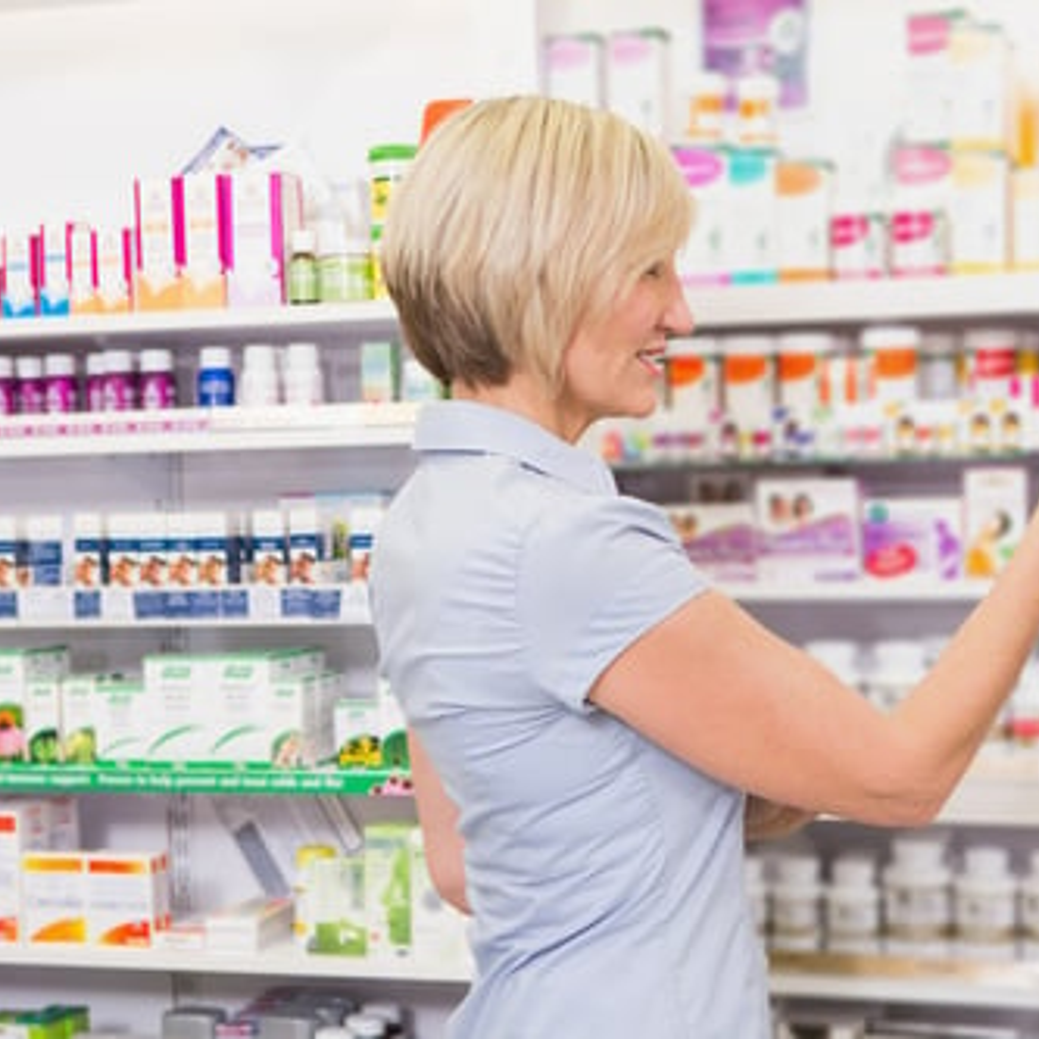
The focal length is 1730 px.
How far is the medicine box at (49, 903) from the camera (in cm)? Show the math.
Edges: (53, 851), (53, 944)
Actual span ~ 17.8 cm
Span in pixels = 944 - 851 = 93 px
Depth = focal length * actual span / span in pixels = 1730 * 17.8 / 93 = 331.1 cm
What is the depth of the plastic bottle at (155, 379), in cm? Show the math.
Edges: (155, 348), (158, 409)
Actual span ~ 11.6 cm
Span in pixels = sqrt((158 - 155)**2 + (409 - 348)**2) = 61 px
Depth = focal length * actual span / span in pixels = 1730 * 11.6 / 61 = 329.0 cm
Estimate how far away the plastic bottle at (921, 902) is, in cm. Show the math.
Edges: (917, 836), (916, 953)
Actual span ~ 21.4 cm
Span in pixels = sqrt((917 - 916)**2 + (953 - 836)**2) = 117 px
Depth = focal length * actual span / span in pixels = 1730 * 21.4 / 117 = 316.4 cm
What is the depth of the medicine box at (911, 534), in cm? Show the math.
Edges: (861, 538), (962, 538)
Actual span ~ 18.4 cm
Span in pixels = 962 - 861 = 101 px
Depth = focal length * actual span / span in pixels = 1730 * 18.4 / 101 = 315.2 cm
